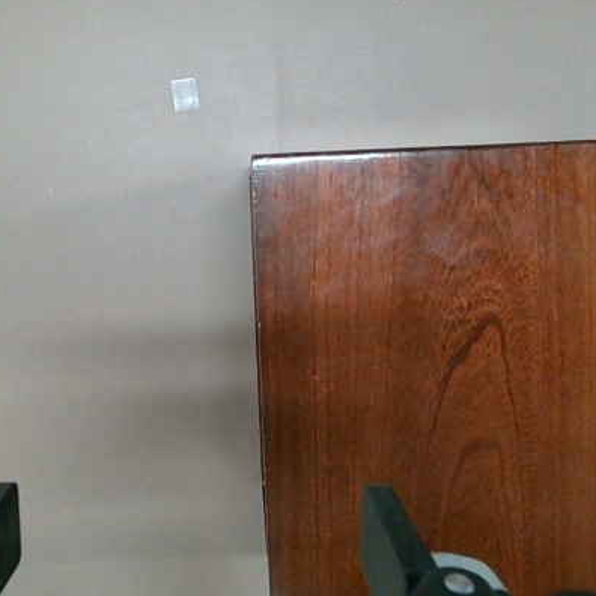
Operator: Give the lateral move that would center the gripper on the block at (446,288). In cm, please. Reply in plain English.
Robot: 15.5 centimeters right, approximately.
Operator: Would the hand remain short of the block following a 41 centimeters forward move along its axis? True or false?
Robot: False.
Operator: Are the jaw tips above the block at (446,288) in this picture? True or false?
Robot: False.
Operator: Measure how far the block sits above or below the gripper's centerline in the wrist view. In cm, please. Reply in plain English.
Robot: Jog 3.6 centimeters up.
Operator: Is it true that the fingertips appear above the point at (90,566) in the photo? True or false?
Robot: True.
